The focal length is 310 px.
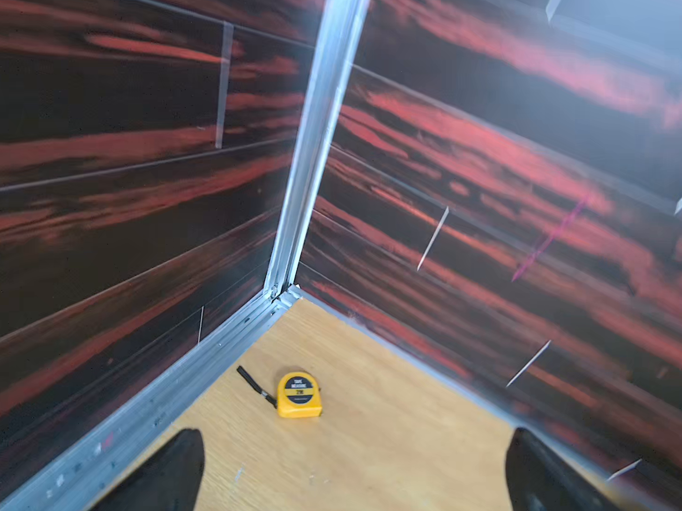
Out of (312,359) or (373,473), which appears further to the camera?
(312,359)

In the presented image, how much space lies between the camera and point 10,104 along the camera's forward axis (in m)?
0.193

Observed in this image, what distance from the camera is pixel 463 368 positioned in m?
0.557

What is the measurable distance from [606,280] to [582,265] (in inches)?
1.36

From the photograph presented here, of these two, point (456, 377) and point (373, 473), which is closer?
point (373, 473)

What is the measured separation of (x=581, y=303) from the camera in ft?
1.415

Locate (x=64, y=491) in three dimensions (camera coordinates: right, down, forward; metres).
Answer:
(-0.284, 0.228, 0.323)

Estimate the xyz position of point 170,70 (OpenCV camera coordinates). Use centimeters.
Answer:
(-14.0, -14.2, 27.0)

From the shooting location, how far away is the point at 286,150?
1.611 feet

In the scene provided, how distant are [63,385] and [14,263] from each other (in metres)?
0.144

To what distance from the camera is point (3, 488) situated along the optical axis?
29.6 centimetres

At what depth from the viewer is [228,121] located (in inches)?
13.91

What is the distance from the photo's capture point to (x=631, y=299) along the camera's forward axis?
1.323 feet

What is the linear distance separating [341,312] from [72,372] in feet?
1.372

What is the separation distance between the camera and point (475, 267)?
0.478 metres

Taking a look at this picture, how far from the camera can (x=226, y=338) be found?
511mm

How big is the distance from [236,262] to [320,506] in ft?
1.092

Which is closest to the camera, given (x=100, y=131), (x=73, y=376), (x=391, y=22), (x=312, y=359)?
(x=100, y=131)

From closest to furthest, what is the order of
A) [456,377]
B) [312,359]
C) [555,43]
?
[555,43] → [312,359] → [456,377]

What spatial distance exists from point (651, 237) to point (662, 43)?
197 mm

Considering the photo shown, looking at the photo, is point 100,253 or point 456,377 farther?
point 456,377

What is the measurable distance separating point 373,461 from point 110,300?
1.168 ft

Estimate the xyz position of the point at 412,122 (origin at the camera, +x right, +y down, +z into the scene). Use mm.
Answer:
(103, -175, 449)
